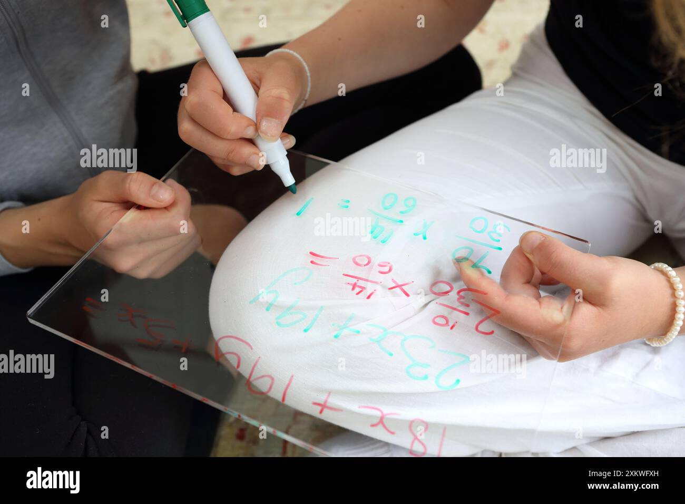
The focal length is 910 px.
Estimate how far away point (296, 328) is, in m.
0.519
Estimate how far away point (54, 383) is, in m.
0.565
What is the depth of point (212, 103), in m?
0.494
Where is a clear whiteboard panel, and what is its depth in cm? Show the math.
Position in the image: (332, 315)
Edge pixels: (61, 282), (562, 340)
Apparent span = √((562 − 61)² + (340 − 282)²) = 504 px
Physical span ≈ 29.0 cm
Depth = focal length × physical span ÷ apparent span = 910 × 29.0 ÷ 504 = 52.4 cm
